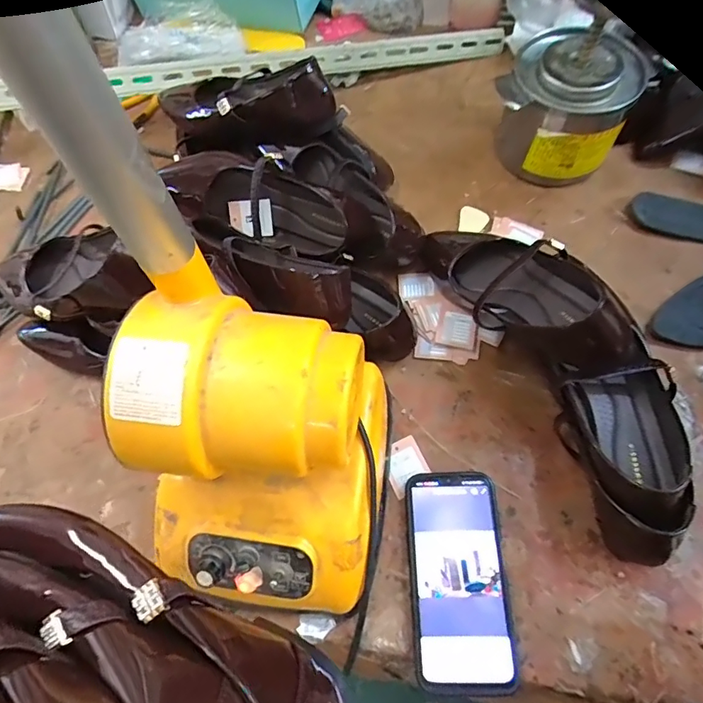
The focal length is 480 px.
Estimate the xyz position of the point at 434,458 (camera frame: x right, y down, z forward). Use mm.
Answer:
(79, 102, 457)

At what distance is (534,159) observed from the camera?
0.570 meters

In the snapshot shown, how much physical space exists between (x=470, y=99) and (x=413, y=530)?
1.892 feet

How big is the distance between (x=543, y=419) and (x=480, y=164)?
350mm

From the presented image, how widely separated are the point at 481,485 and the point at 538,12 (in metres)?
0.656

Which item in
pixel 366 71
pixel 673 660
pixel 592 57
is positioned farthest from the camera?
pixel 366 71

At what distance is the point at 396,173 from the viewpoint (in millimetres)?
641

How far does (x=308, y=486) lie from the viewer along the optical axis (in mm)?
367

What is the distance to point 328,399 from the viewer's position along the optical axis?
286 mm

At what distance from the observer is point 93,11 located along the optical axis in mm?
733

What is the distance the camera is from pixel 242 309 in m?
0.323

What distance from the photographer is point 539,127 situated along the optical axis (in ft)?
1.807

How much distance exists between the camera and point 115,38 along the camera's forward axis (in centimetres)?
77.9

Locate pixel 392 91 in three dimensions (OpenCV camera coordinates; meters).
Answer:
(0.058, -0.369, 0.679)

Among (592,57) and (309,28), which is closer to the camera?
(592,57)

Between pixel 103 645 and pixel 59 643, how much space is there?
0.062ft

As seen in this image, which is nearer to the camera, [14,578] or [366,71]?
[14,578]

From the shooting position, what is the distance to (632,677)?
0.368m

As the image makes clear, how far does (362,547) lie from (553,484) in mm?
187

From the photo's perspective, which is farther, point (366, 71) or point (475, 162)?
point (366, 71)

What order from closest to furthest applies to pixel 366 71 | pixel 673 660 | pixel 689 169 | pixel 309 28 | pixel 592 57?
pixel 673 660 < pixel 592 57 < pixel 689 169 < pixel 366 71 < pixel 309 28

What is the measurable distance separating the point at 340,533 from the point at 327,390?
139 mm

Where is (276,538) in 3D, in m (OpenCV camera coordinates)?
(-0.057, 0.142, 0.364)
